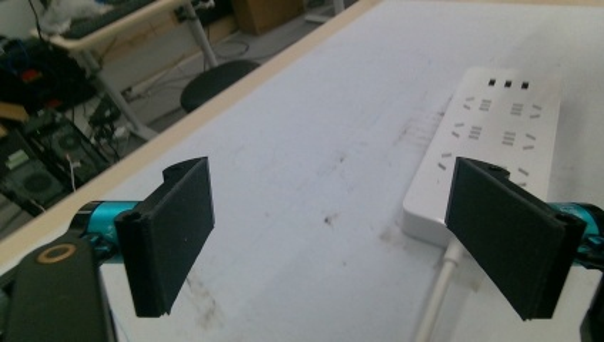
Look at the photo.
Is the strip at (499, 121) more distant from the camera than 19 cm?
Yes.

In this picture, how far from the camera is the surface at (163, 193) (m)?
0.08 m.

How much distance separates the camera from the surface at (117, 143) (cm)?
169 cm.

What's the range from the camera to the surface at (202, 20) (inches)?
105 in.

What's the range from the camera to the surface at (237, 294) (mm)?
238 mm.

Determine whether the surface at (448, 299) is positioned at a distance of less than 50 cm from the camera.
Yes.

